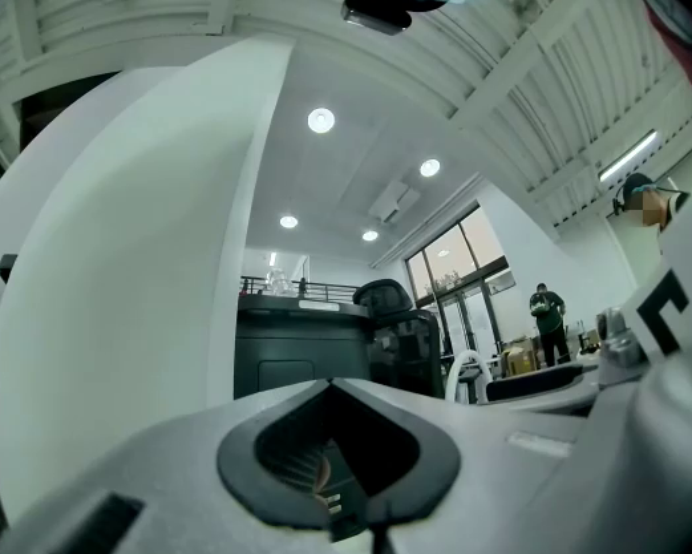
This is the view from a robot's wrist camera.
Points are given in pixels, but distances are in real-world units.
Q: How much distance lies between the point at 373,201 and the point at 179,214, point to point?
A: 579 centimeters
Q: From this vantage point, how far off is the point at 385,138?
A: 402 centimeters
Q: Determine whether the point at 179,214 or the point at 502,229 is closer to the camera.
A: the point at 179,214
